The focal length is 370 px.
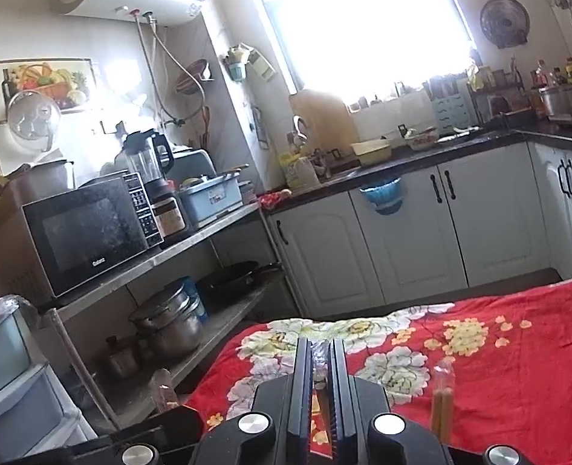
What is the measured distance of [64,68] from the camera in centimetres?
134.0

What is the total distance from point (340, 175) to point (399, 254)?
529 mm

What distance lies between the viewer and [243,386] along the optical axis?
1.783 feet

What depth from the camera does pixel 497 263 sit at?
145.2 cm

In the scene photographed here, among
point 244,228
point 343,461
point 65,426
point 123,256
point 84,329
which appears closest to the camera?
point 343,461

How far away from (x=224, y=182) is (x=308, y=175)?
532mm

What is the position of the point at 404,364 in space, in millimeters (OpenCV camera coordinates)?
(149, 168, 435)

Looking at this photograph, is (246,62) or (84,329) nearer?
(84,329)

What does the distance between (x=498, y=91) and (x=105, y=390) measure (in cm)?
220.0

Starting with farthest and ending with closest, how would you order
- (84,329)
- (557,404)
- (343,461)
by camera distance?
1. (84,329)
2. (557,404)
3. (343,461)

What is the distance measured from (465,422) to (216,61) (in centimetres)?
211.4

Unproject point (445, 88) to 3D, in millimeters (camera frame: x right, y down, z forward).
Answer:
(855, -810, 1805)

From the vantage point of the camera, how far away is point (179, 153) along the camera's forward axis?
65.31 inches

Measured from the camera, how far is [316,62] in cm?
213.4

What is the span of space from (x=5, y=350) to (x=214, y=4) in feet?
7.331

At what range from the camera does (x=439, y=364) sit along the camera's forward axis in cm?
39.1

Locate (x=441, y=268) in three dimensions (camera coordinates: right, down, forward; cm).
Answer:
(69.7, 15.7, 156.0)

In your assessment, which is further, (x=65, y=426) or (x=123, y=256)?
(x=123, y=256)

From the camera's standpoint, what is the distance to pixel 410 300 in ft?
5.472

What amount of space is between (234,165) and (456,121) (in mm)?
1247

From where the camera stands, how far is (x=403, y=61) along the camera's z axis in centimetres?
192.3

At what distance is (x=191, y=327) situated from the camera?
1201 mm

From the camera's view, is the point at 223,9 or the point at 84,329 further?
the point at 223,9
